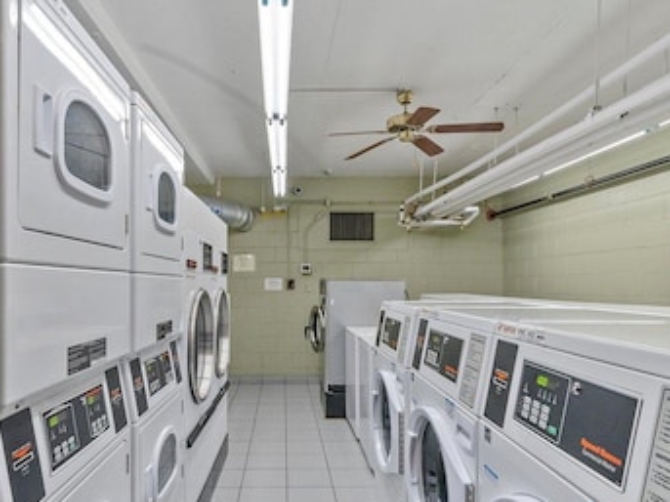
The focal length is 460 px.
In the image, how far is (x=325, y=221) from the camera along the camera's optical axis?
21.1 feet

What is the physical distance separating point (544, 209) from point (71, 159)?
5798 mm

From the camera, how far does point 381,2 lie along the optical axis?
2.67 meters

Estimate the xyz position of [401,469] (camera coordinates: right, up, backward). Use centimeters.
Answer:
(29, -100, -203)

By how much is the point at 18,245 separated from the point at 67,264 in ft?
0.59

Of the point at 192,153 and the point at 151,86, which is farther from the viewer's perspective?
the point at 192,153

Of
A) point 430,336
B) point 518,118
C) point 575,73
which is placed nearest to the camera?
point 430,336

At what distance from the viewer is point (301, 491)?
296 cm

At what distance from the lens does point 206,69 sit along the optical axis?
3.27m

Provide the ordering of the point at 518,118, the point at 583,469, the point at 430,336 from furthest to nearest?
the point at 518,118 > the point at 430,336 > the point at 583,469

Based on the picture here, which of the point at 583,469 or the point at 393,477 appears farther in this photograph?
the point at 393,477

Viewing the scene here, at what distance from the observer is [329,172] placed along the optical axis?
623 cm

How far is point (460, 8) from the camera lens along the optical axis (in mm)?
2784

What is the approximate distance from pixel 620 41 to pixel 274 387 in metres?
4.90

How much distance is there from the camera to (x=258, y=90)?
365 cm

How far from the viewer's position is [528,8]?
283 centimetres

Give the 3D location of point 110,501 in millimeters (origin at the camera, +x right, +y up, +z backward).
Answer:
(-624, -691, -1144)

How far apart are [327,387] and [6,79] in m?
4.29

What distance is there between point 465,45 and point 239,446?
3480 mm

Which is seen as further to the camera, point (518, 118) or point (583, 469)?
point (518, 118)

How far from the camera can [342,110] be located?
414 cm

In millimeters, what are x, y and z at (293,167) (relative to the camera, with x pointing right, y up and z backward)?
(-578, 1047, -5939)

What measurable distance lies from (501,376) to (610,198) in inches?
170
